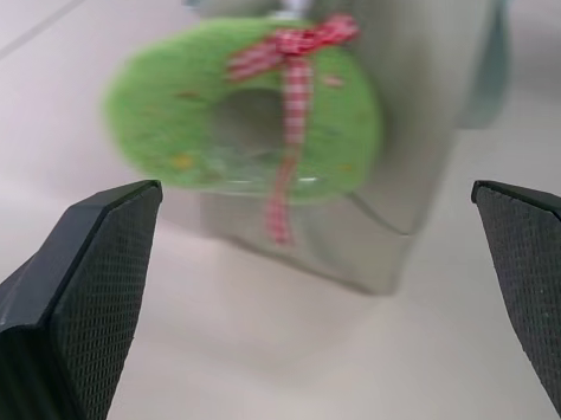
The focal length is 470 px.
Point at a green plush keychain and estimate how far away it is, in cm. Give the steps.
Position in the image: (166, 96)
Edge pixels: (219, 19), (340, 194)
Size in pixels = √((340 − 219)² + (194 − 19)²) = 213 px
Actual size ≈ 6.1 cm
Depth = focal length × actual size ÷ size in pixels = 470 × 6.1 ÷ 213 = 13.5 cm
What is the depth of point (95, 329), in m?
0.068
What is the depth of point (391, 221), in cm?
17.0
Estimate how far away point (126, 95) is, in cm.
13.1
